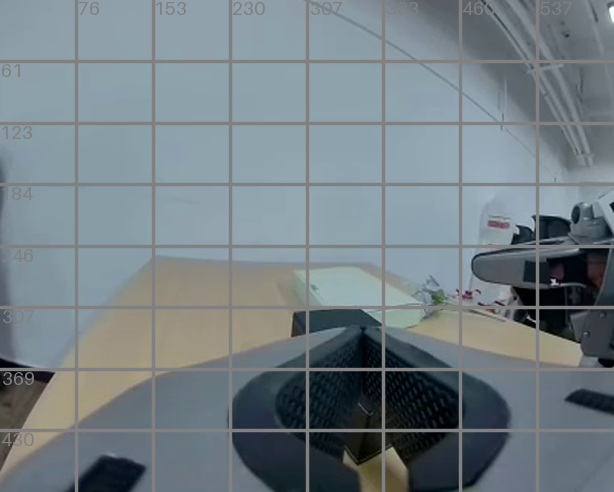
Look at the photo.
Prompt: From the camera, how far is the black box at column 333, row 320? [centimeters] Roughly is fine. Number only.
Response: 37

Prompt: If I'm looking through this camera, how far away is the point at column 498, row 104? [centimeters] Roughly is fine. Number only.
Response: 150

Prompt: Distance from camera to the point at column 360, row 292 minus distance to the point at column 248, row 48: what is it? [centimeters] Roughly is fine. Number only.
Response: -29

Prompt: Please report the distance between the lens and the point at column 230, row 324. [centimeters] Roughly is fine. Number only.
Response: 49

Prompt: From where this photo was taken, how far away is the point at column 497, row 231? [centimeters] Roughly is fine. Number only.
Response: 150

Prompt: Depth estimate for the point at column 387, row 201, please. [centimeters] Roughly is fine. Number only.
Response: 126

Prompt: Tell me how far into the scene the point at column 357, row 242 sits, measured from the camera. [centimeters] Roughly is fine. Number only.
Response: 125

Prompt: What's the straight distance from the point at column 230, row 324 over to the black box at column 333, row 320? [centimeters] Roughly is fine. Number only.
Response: 24

